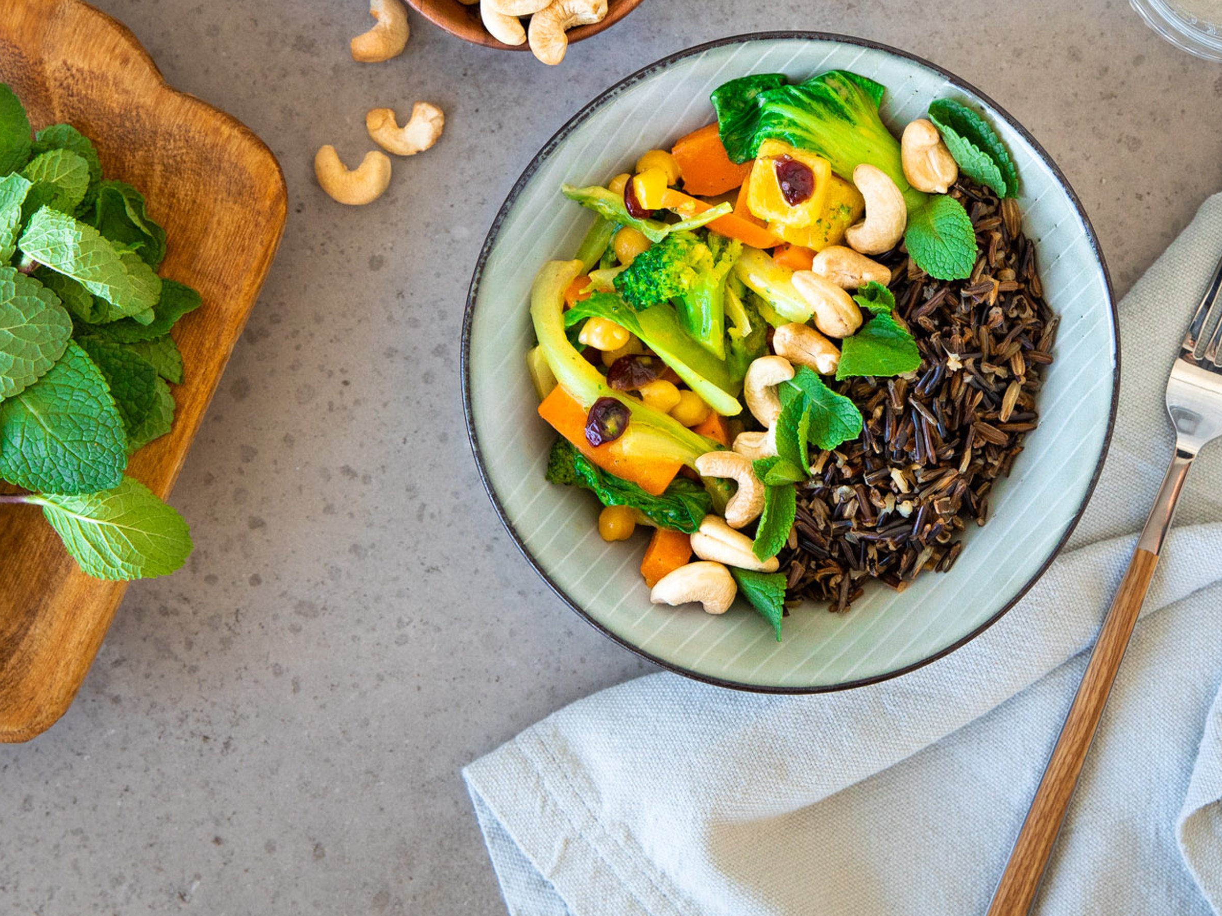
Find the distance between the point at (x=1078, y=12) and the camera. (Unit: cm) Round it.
47 cm
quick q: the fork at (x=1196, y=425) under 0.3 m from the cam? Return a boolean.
false
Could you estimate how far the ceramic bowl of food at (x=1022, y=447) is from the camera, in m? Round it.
0.43 m
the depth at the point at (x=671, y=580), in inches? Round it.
16 in
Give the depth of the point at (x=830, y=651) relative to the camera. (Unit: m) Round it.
0.42 m
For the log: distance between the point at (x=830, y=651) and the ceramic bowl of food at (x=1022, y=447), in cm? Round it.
7 cm
